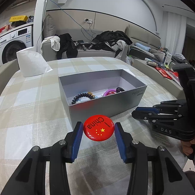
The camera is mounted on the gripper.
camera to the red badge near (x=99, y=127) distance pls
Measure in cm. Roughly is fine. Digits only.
12
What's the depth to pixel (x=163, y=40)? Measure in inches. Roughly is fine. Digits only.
90
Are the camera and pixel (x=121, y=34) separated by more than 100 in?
Nope
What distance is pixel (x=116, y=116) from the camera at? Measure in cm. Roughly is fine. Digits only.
20
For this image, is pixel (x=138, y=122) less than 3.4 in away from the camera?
Nope
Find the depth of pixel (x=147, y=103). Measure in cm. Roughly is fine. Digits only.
25
